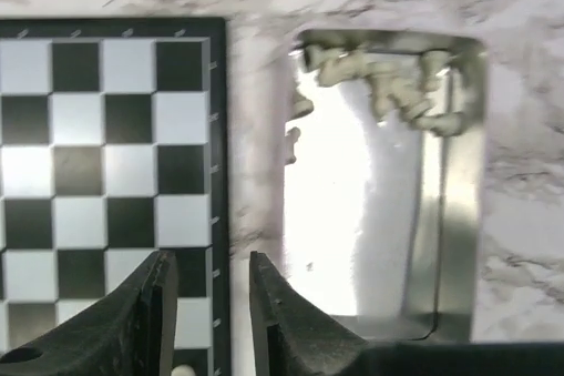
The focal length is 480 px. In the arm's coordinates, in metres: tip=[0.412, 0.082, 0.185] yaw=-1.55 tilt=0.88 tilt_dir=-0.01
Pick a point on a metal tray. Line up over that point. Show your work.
Metal tray: pixel (380, 209)
Spot straight below the gripper: (214, 234)
Error right in the image ~ 0.109 m
Error up in the image ~ 0.014 m
Image right, in the arm's axes = (cos(yaw), sin(yaw)) = (cos(-1.55), sin(-1.55)) = (0.021, -1.000)
Image up, in the arm's axes = (-sin(yaw), cos(yaw)) = (1.000, 0.021)
Move = error right * image right + error up * image up = 0.109 * (0.021, -1.000) + 0.014 * (1.000, 0.021) = (0.016, -0.109) m
Target = tip + move = (0.412, 0.082) + (0.016, -0.109) = (0.428, -0.027) m
Length of the move = sqrt(0.016**2 + (-0.109)**2) = 0.110 m
Already lined up (within 0.02 m)? 0.110 >= 0.02, so no
